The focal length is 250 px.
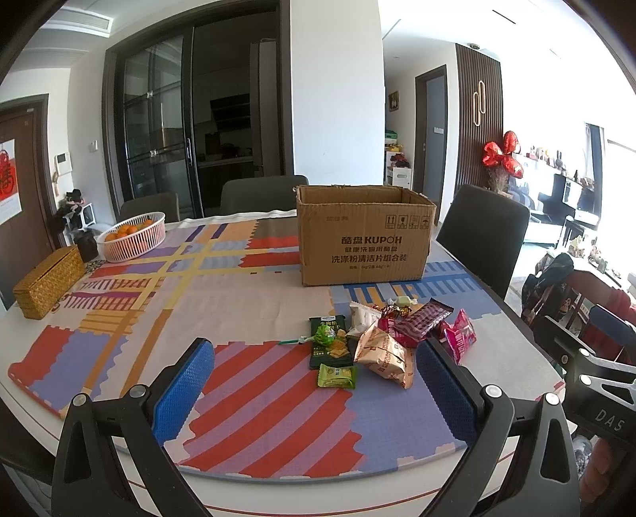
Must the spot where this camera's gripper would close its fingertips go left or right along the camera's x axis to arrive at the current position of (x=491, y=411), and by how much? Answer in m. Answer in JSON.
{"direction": "right", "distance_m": 0.054}

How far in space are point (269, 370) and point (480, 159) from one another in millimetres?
2981

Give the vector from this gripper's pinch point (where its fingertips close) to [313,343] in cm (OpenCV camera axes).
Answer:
(-0.2, 6.0, 18.1)

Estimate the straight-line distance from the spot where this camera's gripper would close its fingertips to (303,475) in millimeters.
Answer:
158

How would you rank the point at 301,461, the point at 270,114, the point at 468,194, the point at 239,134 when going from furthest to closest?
the point at 239,134, the point at 270,114, the point at 468,194, the point at 301,461

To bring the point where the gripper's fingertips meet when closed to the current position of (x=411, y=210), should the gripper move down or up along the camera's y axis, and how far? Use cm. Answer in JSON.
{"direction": "up", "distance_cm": 13.2}

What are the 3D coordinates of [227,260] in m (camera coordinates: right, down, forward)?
(-0.201, -0.024, 0.540)

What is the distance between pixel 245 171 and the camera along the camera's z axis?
3.26 metres

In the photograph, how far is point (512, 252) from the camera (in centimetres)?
62.1

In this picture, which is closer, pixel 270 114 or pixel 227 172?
pixel 270 114

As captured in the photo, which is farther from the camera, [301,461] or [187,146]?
[187,146]

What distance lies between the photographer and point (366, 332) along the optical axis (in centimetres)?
28.3

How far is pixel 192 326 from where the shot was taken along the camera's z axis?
0.35 m

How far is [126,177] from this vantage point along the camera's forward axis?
1477 mm

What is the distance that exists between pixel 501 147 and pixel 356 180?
2.13 meters

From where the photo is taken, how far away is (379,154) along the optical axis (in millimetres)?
1468

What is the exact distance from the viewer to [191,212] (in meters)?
1.73

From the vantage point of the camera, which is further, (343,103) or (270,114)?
(270,114)

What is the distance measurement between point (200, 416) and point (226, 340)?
0.13m

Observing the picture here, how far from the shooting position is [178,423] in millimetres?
65

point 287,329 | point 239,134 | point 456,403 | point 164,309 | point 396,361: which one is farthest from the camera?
point 239,134

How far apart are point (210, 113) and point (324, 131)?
105.70 inches

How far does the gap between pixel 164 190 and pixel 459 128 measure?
291.3 cm

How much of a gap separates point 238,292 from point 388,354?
0.29 metres

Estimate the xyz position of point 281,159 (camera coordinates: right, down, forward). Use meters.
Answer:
(-0.229, -0.754, 1.529)

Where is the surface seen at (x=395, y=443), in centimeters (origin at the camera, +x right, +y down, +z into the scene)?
(8.0, 17.2, 19.0)

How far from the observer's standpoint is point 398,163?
346.8 cm
